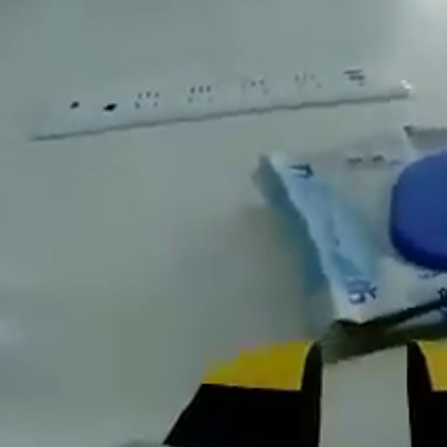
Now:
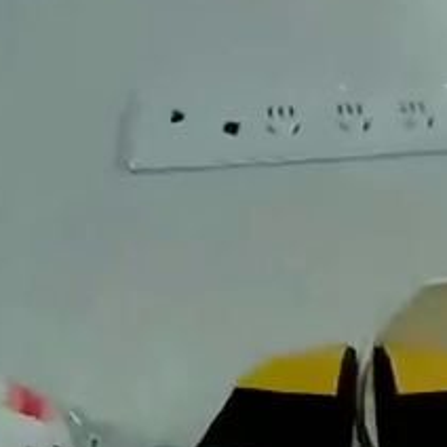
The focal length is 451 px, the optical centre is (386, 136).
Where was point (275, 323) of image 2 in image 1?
[110, 227]
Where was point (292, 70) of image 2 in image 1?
[165, 73]
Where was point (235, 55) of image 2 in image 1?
[124, 70]
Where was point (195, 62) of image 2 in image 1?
[95, 77]
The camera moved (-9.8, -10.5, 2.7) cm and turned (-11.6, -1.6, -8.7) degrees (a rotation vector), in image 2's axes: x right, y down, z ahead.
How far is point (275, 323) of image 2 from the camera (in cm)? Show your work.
Match in image 1: (110, 227)
Lens distortion: too large to triangulate
Depth ~ 19.5 cm
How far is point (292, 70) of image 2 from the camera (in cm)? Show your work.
Match in image 1: (165, 73)
Lens distortion: too large to triangulate
Depth ~ 30.8 cm
